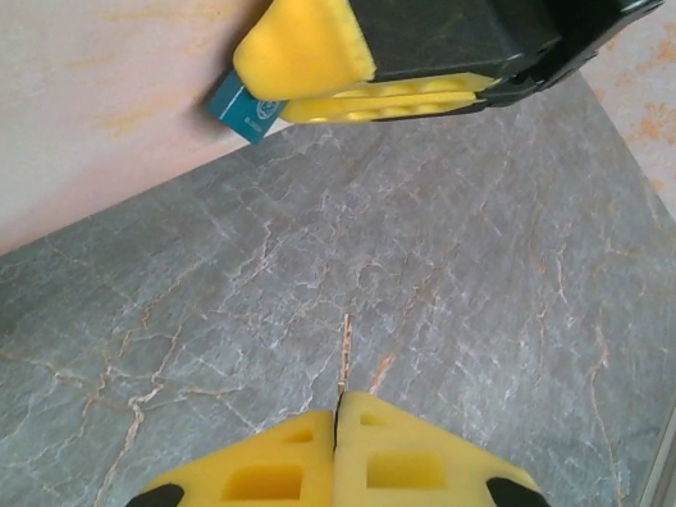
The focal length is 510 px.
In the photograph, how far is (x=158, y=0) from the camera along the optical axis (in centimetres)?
11.1

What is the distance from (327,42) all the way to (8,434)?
161 millimetres

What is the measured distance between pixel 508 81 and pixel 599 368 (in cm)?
32.4

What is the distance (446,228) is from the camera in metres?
0.348

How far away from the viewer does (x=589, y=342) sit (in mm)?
403

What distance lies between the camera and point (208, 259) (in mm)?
233

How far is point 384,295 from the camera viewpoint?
291mm

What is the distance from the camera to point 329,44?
123 mm

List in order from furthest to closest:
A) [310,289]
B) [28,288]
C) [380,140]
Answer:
1. [380,140]
2. [310,289]
3. [28,288]

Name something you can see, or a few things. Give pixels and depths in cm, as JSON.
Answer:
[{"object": "pink illustrated box", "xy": [67, 82], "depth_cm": 10.8}]

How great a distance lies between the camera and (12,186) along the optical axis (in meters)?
0.114

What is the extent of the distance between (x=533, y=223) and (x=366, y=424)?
1.237 feet

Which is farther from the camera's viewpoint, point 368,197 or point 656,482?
point 656,482

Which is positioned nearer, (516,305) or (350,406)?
(350,406)

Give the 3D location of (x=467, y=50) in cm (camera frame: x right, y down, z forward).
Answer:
(3.1, -4.9, 12.0)

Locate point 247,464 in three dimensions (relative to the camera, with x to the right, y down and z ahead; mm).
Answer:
(-13, 30, 72)

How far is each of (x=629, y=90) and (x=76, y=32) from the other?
716 millimetres

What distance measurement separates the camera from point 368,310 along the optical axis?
27.9cm
